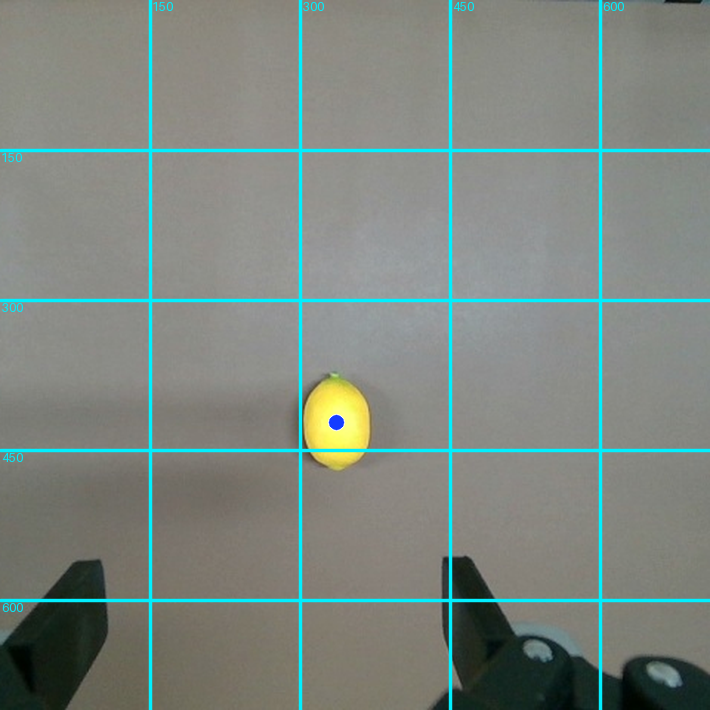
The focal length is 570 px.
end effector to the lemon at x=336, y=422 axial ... 368 mm
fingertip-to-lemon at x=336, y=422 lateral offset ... 36 mm to the right
